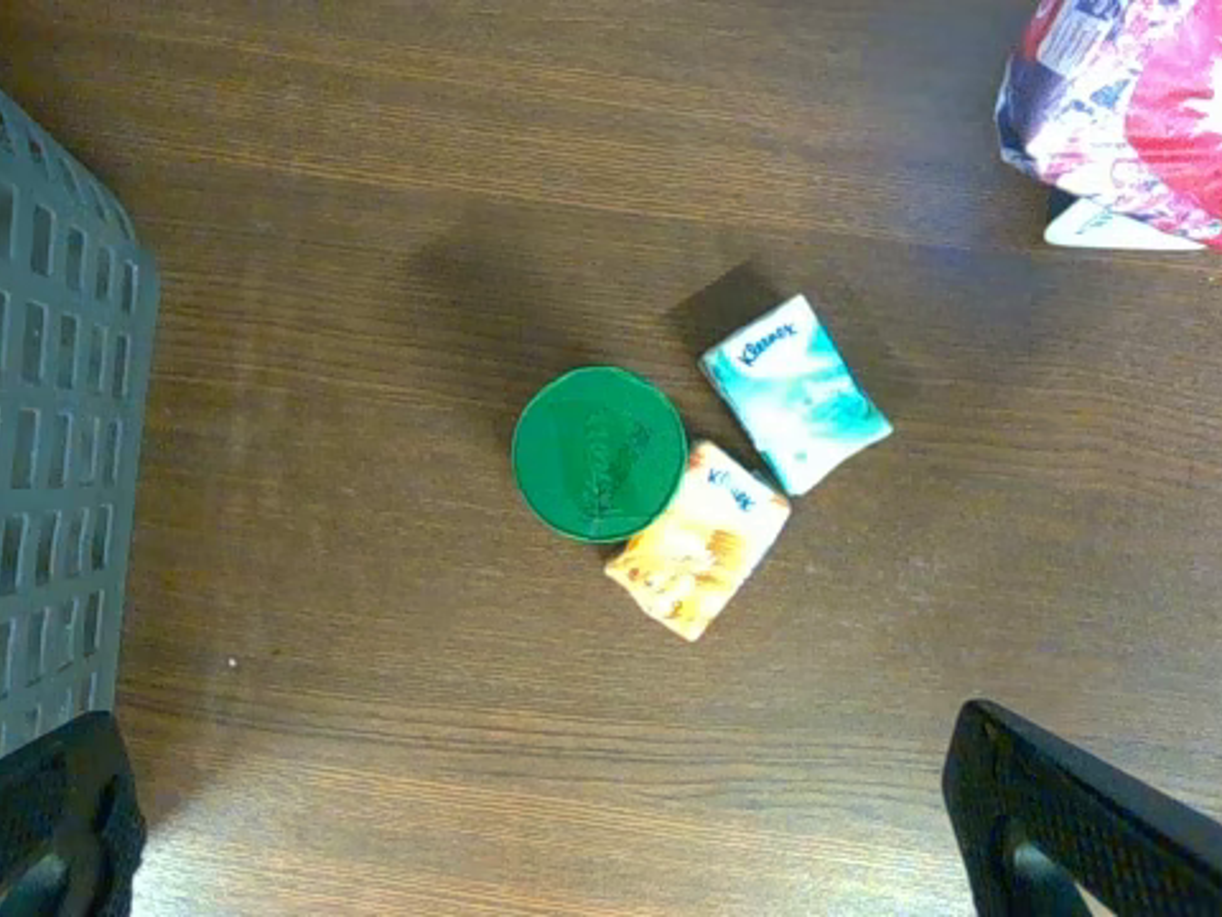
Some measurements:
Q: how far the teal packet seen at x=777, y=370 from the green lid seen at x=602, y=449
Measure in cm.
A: ~10.1 cm
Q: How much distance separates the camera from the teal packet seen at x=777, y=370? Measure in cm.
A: ~36.1 cm
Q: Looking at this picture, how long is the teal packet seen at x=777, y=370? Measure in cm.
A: ~7.1 cm
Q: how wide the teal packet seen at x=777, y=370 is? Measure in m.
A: ~0.051 m
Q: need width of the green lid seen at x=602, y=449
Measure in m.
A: ~0.065 m
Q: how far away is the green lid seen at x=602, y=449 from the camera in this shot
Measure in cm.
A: ~31.0 cm
